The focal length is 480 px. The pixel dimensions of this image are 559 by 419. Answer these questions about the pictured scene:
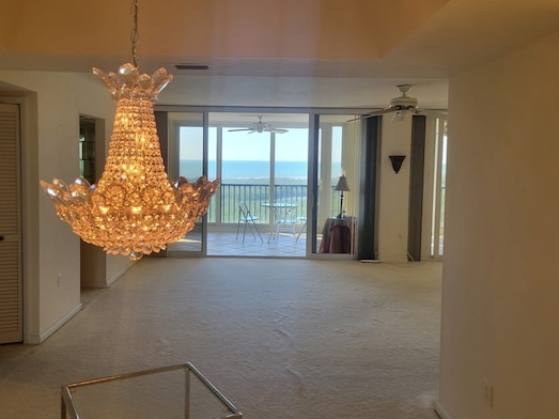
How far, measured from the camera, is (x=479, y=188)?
2.45 metres

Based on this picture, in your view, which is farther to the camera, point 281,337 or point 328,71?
point 281,337

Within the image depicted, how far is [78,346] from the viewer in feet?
12.3

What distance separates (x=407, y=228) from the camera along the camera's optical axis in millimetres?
7262

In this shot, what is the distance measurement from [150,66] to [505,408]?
2.40 meters

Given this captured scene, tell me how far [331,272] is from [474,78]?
4.32 meters

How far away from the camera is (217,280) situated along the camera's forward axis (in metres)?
5.96

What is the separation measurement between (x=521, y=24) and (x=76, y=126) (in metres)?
3.96

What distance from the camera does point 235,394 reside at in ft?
10.1

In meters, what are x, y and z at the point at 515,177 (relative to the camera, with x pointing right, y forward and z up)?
(1.02, 2.11, 0.14)

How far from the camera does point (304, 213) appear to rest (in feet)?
33.4

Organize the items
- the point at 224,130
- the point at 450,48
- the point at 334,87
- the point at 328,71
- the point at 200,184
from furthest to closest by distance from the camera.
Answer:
1. the point at 224,130
2. the point at 334,87
3. the point at 328,71
4. the point at 450,48
5. the point at 200,184

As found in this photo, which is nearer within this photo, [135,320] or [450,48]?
[450,48]

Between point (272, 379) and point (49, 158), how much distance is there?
2509mm

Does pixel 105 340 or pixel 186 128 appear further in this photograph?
pixel 186 128

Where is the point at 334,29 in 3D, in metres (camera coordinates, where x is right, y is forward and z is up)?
(0.26, 2.30, 0.87)

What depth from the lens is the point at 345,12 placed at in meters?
2.29

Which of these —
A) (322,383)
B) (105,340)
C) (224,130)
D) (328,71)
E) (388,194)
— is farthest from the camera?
(224,130)

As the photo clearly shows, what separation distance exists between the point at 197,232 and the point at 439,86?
13.8 ft

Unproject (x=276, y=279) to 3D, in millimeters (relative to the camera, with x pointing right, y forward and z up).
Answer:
(-43, 6103, -895)

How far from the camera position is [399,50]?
85.7 inches

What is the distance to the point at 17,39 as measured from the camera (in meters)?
2.25

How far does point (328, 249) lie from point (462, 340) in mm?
4805
